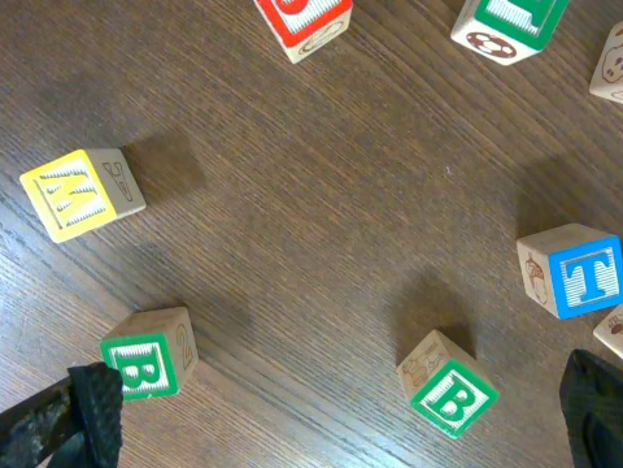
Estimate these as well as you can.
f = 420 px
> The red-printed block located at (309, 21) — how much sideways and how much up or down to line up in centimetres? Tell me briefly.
The offset is 0.7 cm to the left and 7.5 cm up.
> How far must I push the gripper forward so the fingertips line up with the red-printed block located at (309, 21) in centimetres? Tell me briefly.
Around 10.4 cm forward.
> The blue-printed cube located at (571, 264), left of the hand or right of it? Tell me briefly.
For the blue-printed cube located at (571, 264), it's right.
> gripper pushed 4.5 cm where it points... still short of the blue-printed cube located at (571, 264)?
yep
